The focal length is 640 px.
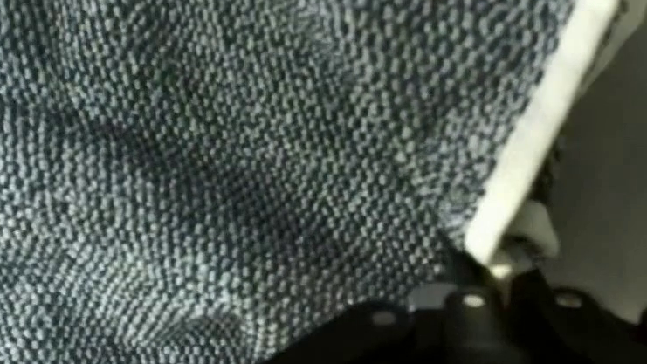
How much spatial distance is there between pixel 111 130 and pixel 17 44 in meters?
0.034

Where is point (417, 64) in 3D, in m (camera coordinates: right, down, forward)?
(0.022, -0.027, 0.146)

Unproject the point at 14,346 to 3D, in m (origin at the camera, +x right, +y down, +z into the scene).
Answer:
(-0.093, 0.050, 0.200)

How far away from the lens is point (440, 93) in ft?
0.483

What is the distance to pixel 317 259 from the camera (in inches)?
6.81

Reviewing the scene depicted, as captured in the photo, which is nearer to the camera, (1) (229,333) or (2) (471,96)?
(2) (471,96)

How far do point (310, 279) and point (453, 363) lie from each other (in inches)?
3.02

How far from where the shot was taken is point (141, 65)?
6.93 inches

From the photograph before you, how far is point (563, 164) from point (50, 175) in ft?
0.462

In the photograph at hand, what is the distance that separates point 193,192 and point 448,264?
0.073 meters

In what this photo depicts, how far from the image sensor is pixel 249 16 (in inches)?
6.44

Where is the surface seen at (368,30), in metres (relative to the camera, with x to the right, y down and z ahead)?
(0.011, -0.035, 0.147)

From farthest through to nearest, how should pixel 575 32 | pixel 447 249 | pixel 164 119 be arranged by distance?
1. pixel 164 119
2. pixel 447 249
3. pixel 575 32

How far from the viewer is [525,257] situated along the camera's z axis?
146 millimetres

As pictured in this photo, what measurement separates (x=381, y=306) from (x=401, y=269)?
4.5 centimetres

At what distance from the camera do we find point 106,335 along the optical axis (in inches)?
7.76

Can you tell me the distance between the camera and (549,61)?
0.134 m

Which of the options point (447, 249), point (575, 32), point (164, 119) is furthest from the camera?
point (164, 119)

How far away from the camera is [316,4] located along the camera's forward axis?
150mm

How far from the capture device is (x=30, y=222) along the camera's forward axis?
0.621 feet

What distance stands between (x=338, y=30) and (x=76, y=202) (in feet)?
0.298

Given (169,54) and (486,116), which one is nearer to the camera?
(486,116)

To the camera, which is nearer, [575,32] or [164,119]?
[575,32]
